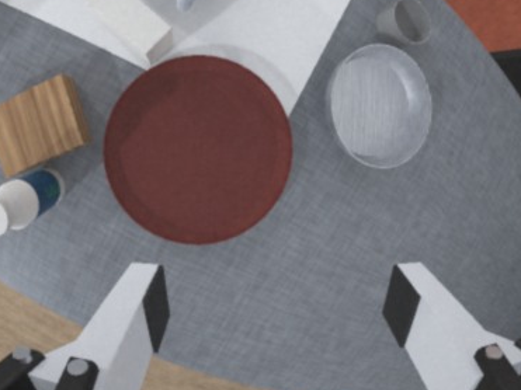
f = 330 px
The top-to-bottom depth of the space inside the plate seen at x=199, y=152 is 0.013 m.
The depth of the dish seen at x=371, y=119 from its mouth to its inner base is 0.034 m.
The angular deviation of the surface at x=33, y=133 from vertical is 90 degrees.
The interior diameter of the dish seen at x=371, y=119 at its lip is 0.143 m.
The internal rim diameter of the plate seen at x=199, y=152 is 0.201 m.
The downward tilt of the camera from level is 71 degrees.
